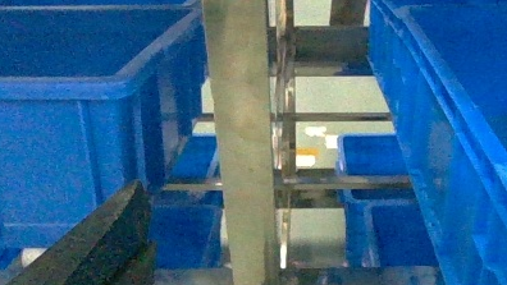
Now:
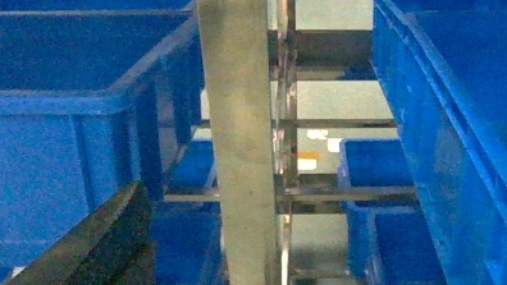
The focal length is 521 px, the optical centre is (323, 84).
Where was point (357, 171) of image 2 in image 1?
[355, 165]
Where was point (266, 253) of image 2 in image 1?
[266, 230]
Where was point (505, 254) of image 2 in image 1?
[489, 227]
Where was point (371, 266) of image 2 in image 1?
[368, 256]
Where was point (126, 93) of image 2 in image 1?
[130, 80]
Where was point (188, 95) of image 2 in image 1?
[190, 86]
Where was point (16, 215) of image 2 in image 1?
[25, 198]
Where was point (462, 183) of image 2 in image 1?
[452, 164]
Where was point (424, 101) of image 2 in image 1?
[417, 90]
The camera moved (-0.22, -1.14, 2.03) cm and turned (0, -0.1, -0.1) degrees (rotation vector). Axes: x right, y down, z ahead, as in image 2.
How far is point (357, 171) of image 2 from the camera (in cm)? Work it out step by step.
Same point in image 1: (355, 165)
Lens distortion: small
With the camera's turn undone = (355, 165) rotated by (0, 0.1, 0.1) degrees = (356, 165)
Shift in y = 165 − 171 = -6 px, too small to triangulate
Depth by eye ≈ 122.1 cm
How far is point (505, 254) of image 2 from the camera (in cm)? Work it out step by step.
Same point in image 1: (489, 227)
Lens distortion: small
With the camera's turn undone = (489, 227) rotated by (0, 0.1, 0.1) degrees = (490, 227)
Shift in y = 227 − 254 = -27 px
Pixels from centre = 227 − 84 = 143 px
Depth = (focal length × move down − pixels from centre × move ahead) ÷ shift = (521 × (-1.14) − 143 × 2.03) ÷ (-27) = (-593.94 − 290.29) ÷ (-27) = -884.23 ÷ (-27) = 32.7 cm
